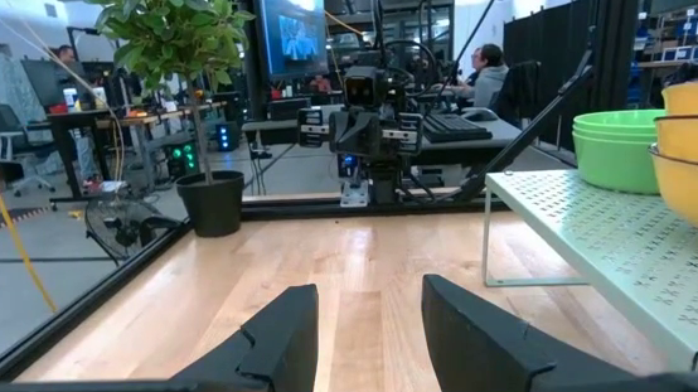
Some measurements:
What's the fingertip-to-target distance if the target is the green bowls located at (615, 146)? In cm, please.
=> 33.5
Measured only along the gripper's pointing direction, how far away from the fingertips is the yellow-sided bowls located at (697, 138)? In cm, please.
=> 12.4
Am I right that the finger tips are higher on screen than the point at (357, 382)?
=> yes
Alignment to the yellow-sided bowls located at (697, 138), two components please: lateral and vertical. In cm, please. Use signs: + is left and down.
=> (-18.8, -2.2)
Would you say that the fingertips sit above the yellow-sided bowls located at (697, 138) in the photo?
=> no
